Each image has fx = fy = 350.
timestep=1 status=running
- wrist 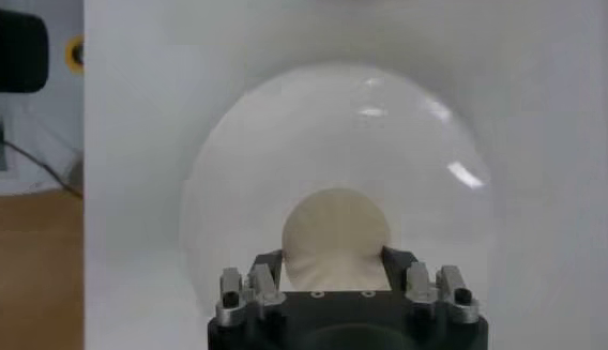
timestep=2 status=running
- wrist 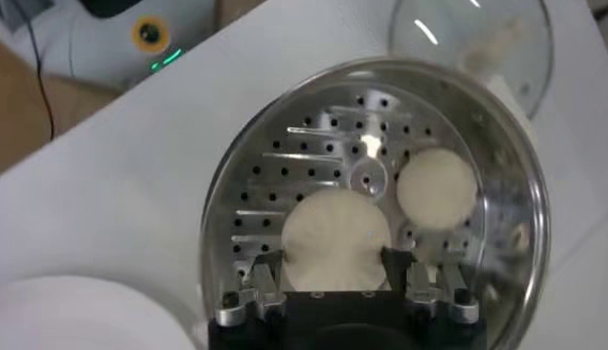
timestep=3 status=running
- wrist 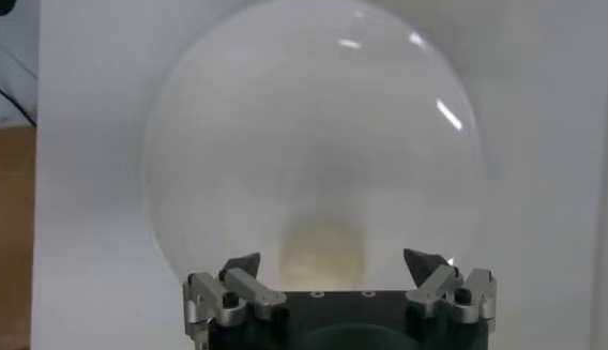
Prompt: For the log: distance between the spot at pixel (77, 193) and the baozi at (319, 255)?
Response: 8.5 inches

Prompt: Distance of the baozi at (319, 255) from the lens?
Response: 13.3 inches

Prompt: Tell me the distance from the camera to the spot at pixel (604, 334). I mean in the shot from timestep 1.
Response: 15.9 inches

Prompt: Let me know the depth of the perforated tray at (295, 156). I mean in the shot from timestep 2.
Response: 12.6 inches

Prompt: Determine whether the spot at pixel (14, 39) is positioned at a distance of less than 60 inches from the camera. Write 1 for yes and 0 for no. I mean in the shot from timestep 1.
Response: 1

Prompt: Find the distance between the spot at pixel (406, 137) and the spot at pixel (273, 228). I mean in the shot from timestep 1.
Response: 6.4 inches

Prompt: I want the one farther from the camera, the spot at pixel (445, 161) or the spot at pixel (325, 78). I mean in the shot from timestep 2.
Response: the spot at pixel (445, 161)

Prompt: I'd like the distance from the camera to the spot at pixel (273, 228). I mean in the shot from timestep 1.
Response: 13.5 inches

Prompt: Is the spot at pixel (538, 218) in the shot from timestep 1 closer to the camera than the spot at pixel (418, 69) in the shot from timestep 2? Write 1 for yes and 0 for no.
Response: 0

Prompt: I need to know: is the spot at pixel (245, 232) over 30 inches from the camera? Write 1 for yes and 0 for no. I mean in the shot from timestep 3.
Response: 0

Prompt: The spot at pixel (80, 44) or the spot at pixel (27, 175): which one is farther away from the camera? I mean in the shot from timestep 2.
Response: the spot at pixel (80, 44)

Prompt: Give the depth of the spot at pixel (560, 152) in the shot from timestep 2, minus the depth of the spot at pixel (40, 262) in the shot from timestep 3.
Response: 10.8 inches

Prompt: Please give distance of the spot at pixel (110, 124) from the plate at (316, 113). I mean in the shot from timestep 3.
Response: 7.0 inches

